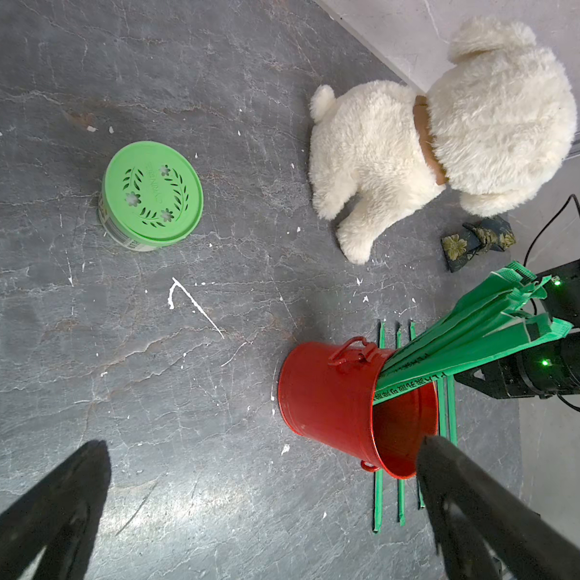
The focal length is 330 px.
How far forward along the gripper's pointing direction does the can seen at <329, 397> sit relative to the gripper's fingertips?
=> 13.5 cm.
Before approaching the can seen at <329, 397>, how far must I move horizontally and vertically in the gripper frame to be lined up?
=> Right: 5.4 cm, down: 11.6 cm.
